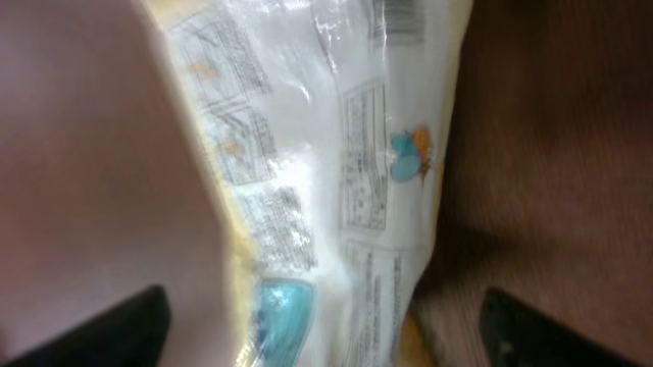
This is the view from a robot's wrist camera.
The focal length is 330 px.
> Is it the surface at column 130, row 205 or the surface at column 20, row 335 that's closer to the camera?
the surface at column 130, row 205
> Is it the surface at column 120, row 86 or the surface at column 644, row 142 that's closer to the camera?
the surface at column 644, row 142
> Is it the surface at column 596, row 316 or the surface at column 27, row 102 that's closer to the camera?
the surface at column 596, row 316
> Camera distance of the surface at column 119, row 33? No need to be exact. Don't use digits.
one hundred sixty-nine millimetres
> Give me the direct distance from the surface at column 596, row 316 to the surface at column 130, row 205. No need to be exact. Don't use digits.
two hundred forty-one millimetres
